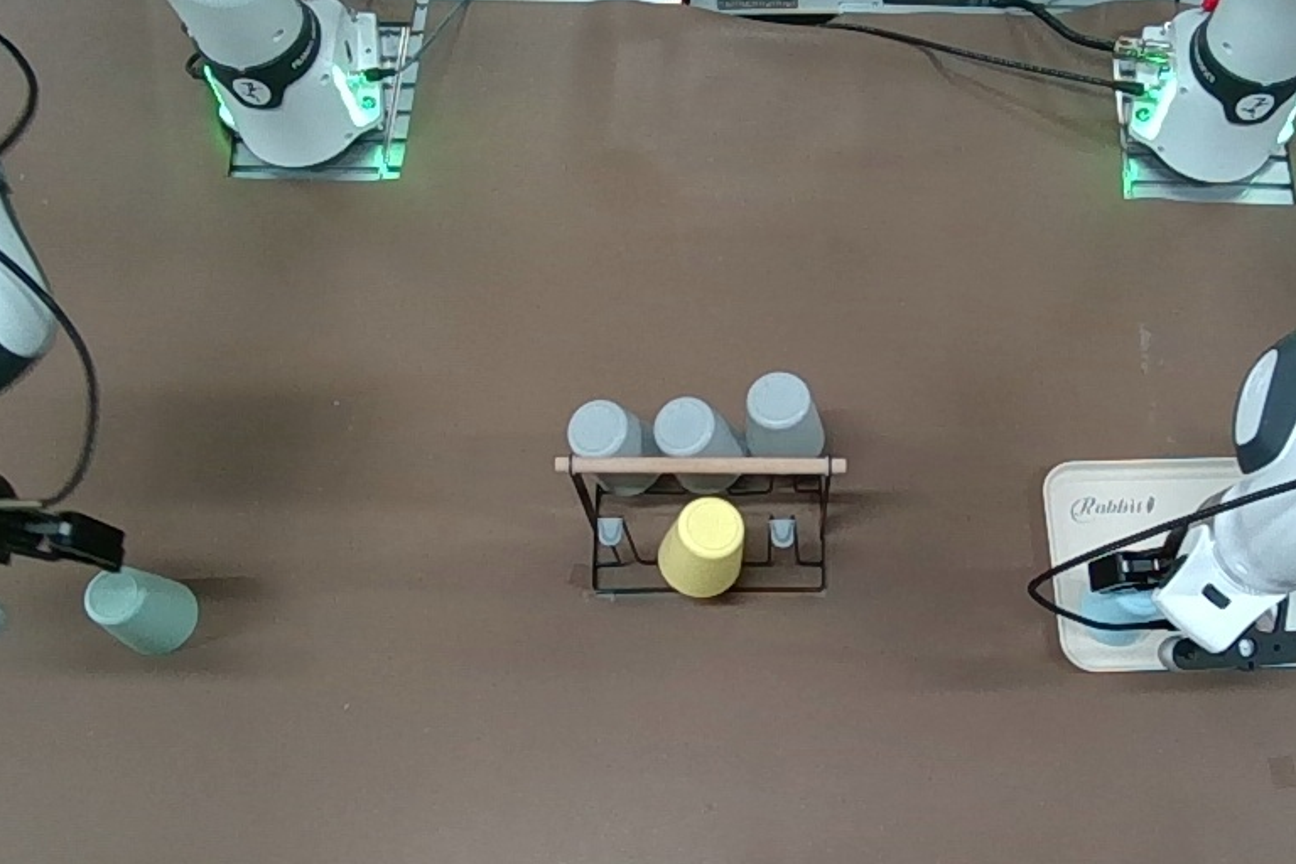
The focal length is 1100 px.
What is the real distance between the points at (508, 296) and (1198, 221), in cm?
78.2
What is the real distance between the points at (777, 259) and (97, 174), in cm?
79.3
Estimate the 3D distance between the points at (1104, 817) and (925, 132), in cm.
78.7
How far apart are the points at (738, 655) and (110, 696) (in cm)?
61.1
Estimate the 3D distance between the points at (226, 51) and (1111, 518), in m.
1.018
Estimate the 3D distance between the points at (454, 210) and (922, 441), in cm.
59.2
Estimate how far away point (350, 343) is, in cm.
119.7
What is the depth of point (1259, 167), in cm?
126.0
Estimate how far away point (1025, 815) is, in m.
1.034
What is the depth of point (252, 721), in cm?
106.5
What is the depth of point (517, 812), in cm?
103.5
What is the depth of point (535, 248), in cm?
124.1
